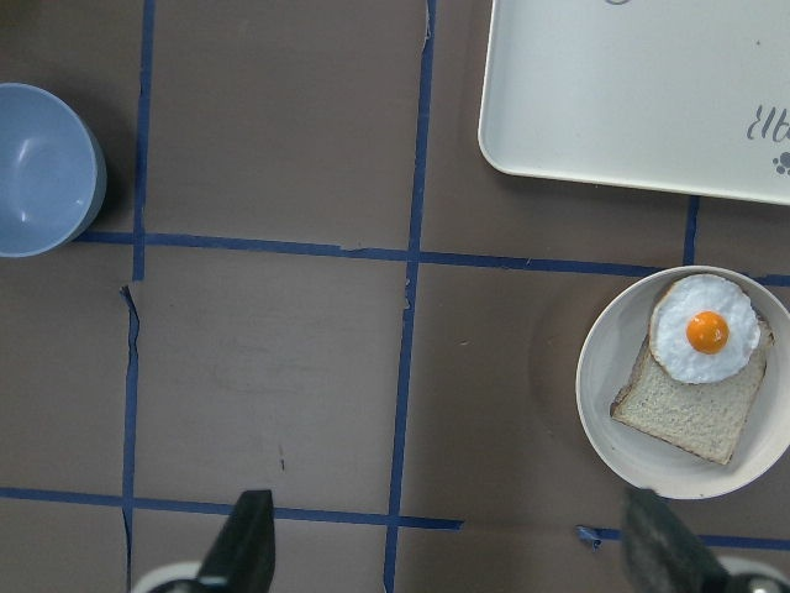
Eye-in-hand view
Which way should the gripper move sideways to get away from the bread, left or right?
left
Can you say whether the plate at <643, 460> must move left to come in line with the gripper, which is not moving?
yep
